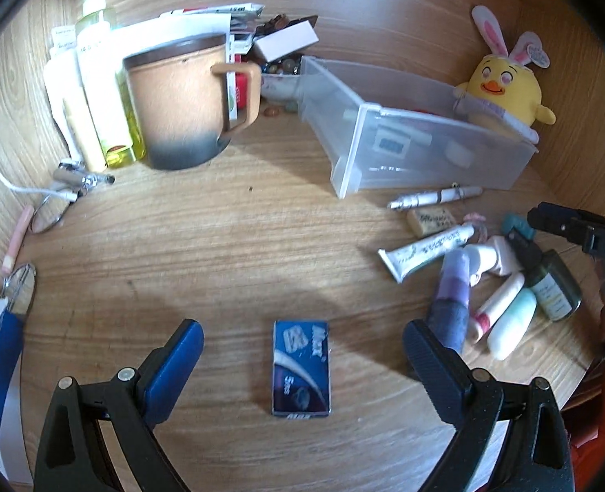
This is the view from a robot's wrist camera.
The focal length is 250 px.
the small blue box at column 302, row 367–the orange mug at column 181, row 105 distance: 0.191 meters
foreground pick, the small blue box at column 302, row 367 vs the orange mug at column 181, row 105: The small blue box
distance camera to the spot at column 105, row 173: 0.199 meters
